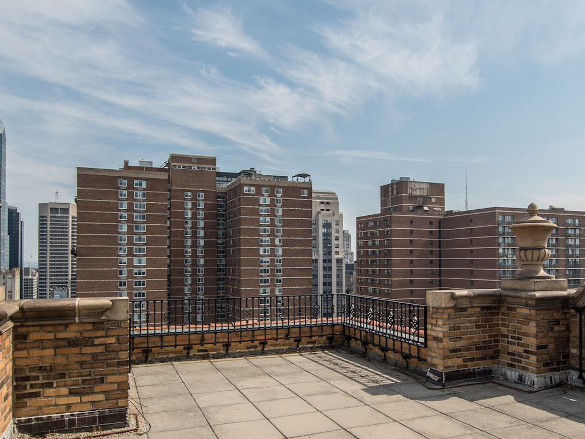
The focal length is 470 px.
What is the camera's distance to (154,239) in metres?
79.0

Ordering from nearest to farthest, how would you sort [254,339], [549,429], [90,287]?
[549,429], [254,339], [90,287]

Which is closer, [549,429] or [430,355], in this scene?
[549,429]

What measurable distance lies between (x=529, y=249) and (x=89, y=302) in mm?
5849

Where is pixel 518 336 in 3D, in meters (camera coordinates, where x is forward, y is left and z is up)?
(6.61, -3.27, -1.72)

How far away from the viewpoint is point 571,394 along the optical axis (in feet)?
19.8

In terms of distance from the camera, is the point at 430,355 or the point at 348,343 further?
the point at 348,343

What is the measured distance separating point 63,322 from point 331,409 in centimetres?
317

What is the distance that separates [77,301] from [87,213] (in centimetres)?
7430

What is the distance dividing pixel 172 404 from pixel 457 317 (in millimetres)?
4079

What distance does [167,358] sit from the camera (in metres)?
8.41

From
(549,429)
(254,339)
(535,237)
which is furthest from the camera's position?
(254,339)

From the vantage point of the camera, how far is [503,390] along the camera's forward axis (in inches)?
248

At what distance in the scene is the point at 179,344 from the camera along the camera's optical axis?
8.47 metres

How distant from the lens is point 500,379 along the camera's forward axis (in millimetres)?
6724

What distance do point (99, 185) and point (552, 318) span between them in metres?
76.2

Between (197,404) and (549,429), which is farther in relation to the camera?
(197,404)

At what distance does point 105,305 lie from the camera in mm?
4991

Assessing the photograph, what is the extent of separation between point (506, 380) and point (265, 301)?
580cm

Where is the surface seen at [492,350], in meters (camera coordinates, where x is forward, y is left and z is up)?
(6.87, -3.01, -1.99)

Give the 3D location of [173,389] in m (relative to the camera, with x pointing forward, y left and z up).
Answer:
(6.55, 1.66, -2.42)

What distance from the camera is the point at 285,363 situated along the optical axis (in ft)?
26.7

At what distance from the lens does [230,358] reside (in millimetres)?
8588
